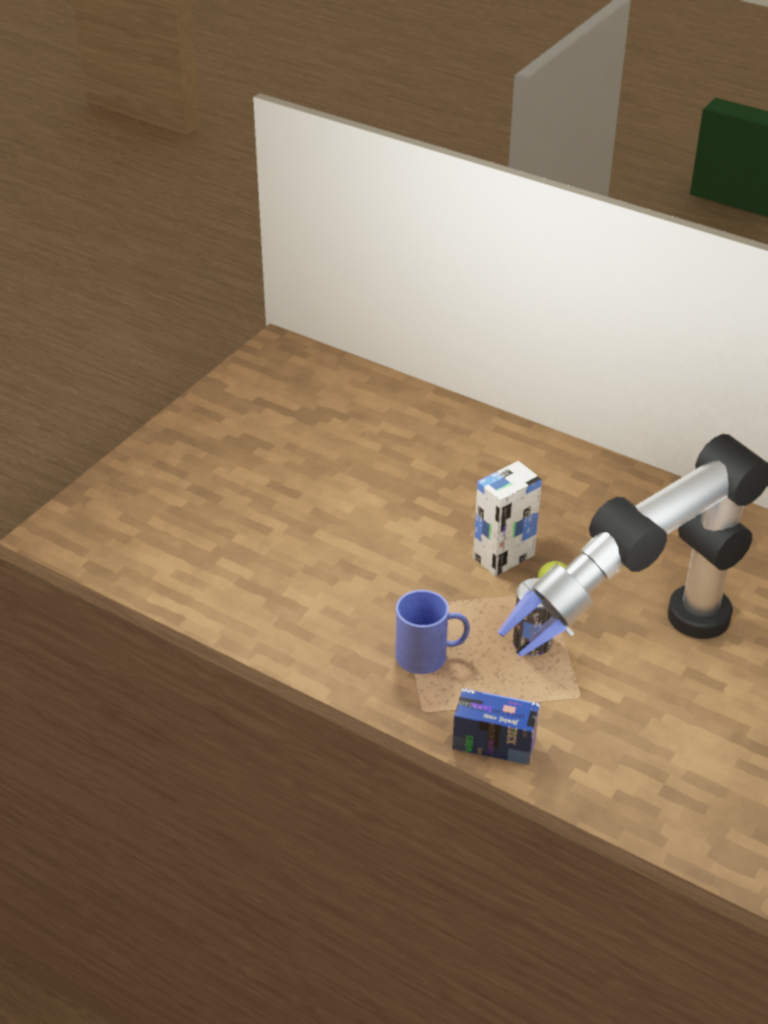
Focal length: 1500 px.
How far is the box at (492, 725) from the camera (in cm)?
225.0
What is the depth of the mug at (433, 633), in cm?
244.9
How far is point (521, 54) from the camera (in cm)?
589.6
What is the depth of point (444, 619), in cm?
240.1
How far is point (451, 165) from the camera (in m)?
2.733
